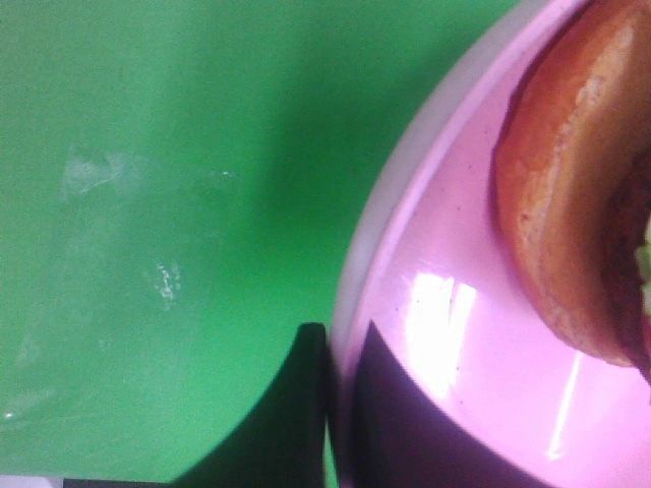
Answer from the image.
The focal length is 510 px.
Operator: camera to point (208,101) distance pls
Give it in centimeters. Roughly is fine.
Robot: 18 cm
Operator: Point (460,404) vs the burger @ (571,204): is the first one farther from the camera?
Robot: yep
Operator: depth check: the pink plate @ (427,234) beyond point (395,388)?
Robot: yep
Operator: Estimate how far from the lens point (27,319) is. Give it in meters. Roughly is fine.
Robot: 0.18 m
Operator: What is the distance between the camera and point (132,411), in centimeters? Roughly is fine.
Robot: 20 cm
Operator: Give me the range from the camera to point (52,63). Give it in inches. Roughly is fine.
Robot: 6 in
